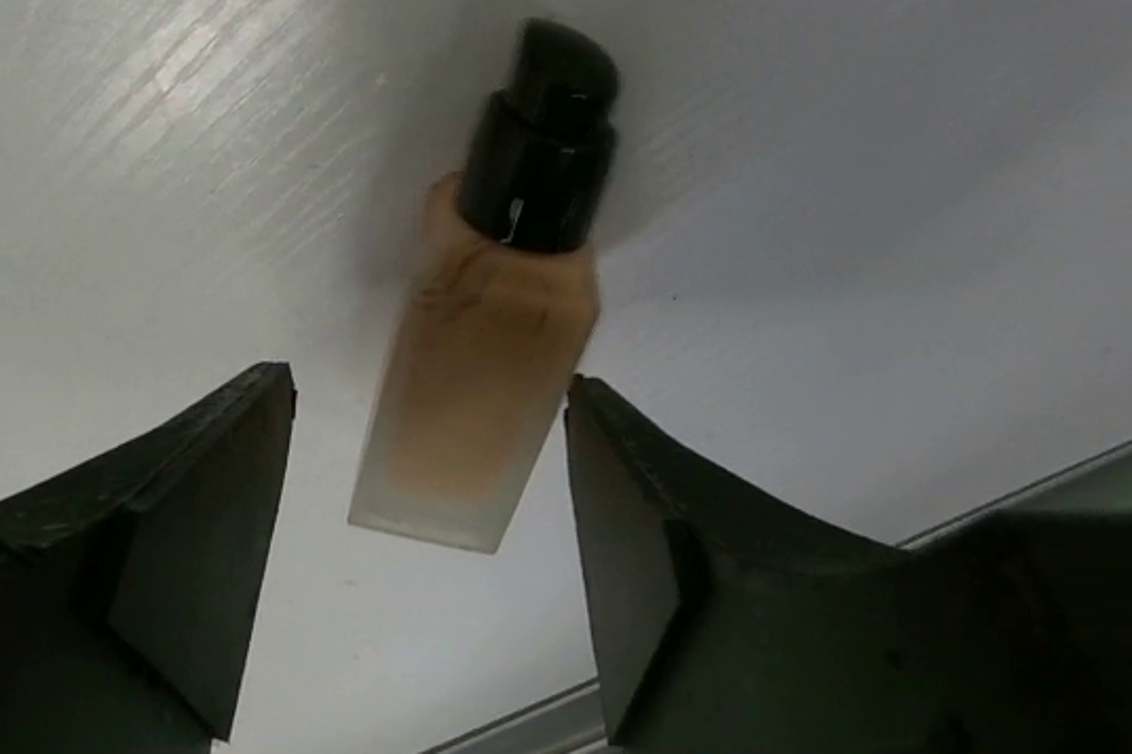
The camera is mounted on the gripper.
(1) Any idea how wide the bottle is? Roughly is fine. Reply in plain English.
Solution: That'd be about 30 mm.
